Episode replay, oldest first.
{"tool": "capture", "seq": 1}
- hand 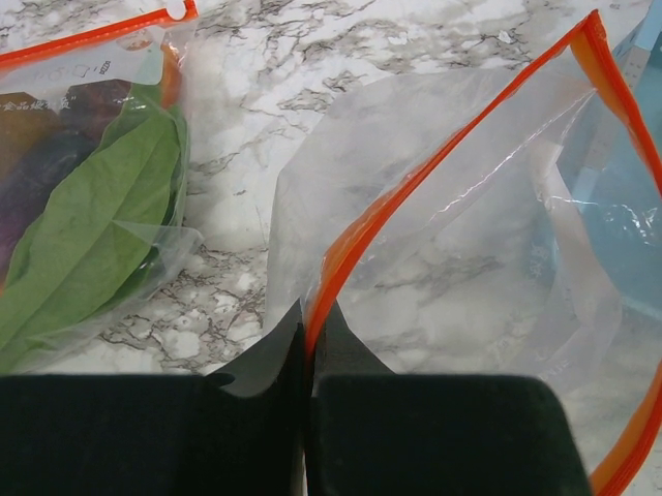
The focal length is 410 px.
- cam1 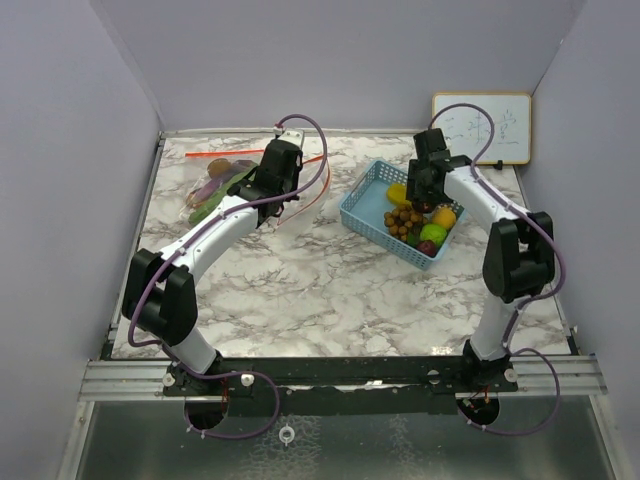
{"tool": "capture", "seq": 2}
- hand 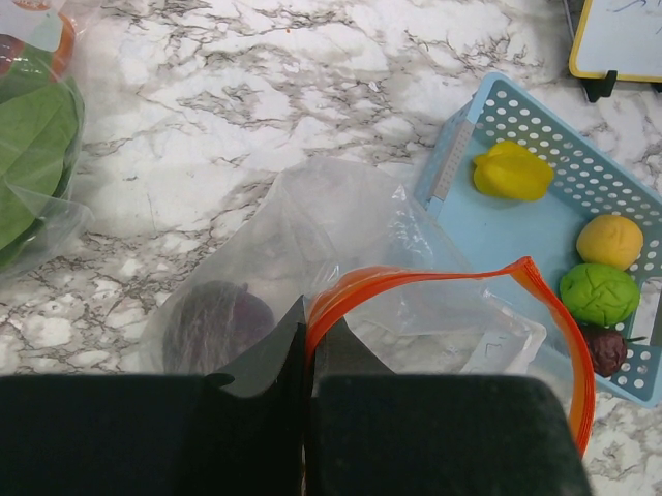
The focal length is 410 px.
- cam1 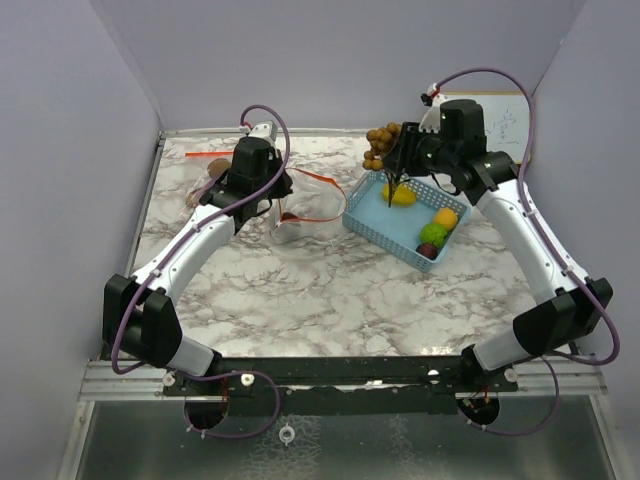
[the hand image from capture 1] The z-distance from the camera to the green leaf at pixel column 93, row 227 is 25.6 centimeters.
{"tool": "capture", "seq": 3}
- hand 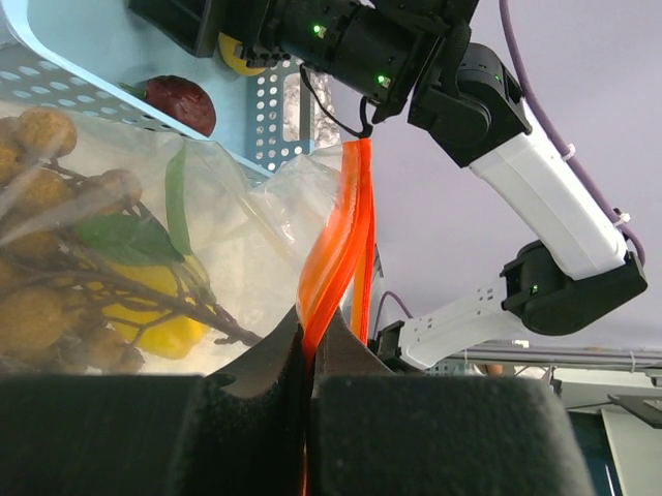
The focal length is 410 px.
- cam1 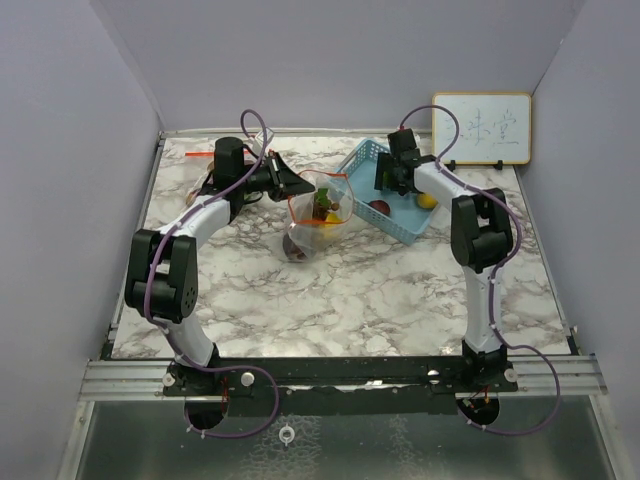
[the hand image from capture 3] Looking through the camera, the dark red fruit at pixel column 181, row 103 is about 31.2 centimeters away.
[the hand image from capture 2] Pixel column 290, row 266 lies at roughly 36.1 centimeters from the camera.
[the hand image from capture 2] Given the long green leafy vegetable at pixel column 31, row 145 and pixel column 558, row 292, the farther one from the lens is pixel column 558, row 292.
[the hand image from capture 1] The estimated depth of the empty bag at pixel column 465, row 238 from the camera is 31.5 centimeters.
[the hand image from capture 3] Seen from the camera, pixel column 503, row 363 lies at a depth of 92.9 centimeters.
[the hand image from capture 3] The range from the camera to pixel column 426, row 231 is 86.2 centimeters.
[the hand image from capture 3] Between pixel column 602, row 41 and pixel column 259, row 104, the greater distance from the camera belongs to pixel column 602, row 41.
